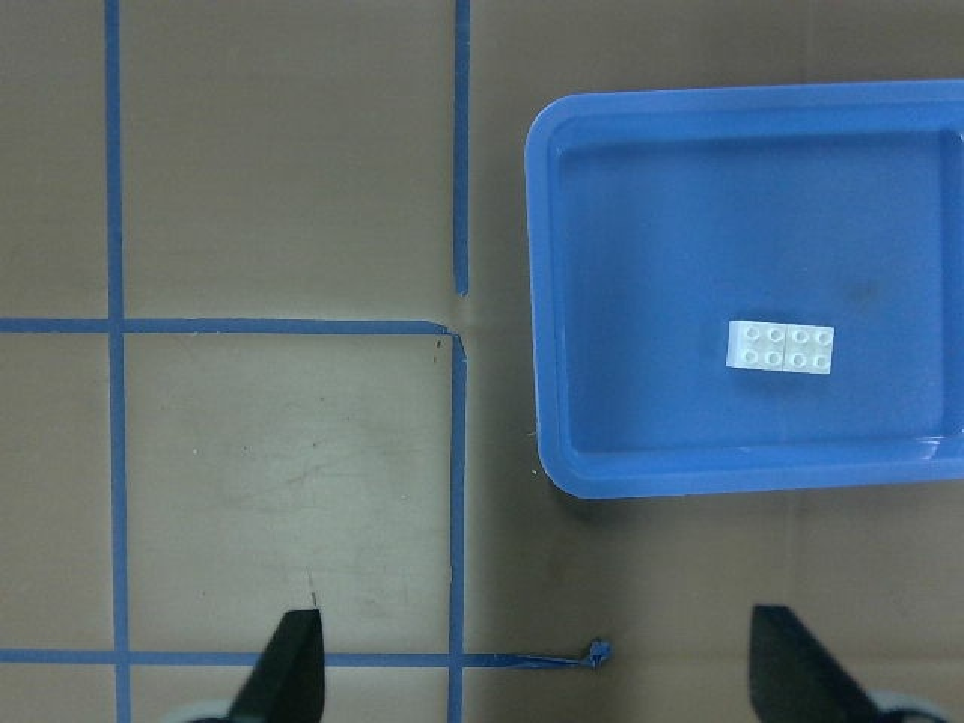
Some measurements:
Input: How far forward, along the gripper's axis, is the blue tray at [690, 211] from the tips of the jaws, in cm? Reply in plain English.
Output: Looks like 34.7 centimetres.
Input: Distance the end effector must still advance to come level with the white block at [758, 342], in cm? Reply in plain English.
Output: 32.3 centimetres.
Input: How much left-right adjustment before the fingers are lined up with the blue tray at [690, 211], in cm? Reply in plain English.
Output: Should be 12.8 centimetres to the right.
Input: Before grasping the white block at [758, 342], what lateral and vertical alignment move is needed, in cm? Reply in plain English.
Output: Jog 17.1 centimetres to the right and 3.6 centimetres up.
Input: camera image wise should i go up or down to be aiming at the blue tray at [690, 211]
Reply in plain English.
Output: It's up.
